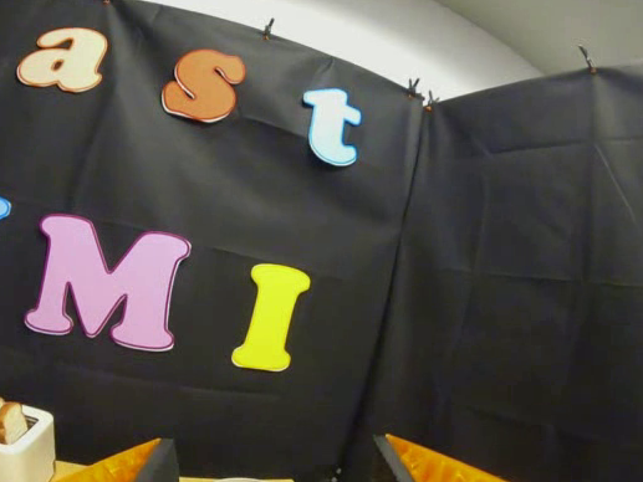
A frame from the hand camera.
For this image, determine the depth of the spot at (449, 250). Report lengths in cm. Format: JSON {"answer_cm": 105.6}
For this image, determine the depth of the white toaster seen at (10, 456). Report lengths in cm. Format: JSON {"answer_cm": 38.8}
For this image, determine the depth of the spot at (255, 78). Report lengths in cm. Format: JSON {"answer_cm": 106.8}
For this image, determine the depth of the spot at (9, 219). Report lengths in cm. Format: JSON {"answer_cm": 70.2}
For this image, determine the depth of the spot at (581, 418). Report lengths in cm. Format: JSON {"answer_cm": 59.8}
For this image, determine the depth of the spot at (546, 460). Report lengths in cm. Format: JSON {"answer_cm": 60.7}
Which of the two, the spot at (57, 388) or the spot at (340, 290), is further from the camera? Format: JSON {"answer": "spot at (340, 290)"}
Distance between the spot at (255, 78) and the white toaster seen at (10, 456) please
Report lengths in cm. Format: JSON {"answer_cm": 118.9}
